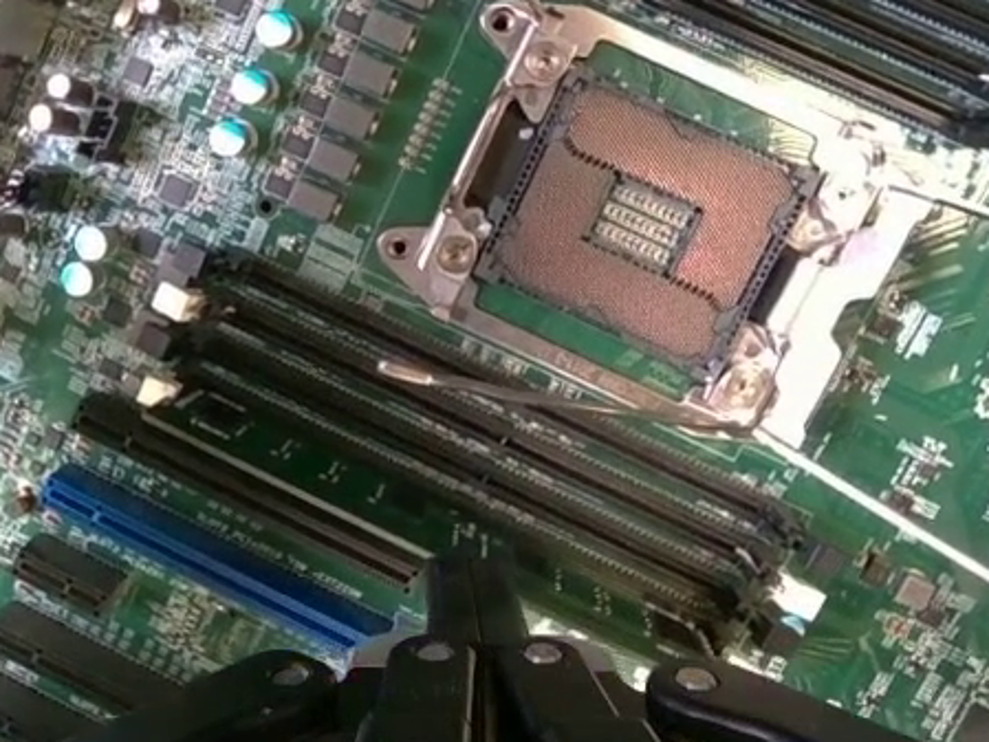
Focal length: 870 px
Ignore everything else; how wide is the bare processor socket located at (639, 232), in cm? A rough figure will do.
9 cm
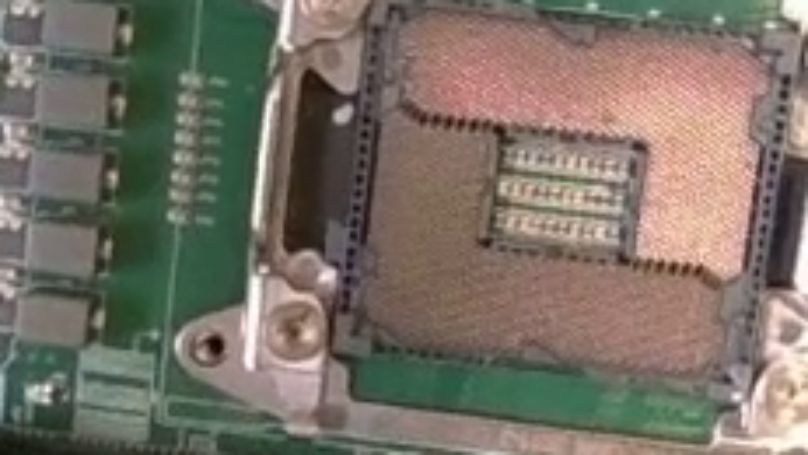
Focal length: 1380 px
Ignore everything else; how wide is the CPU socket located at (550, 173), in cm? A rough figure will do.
6 cm
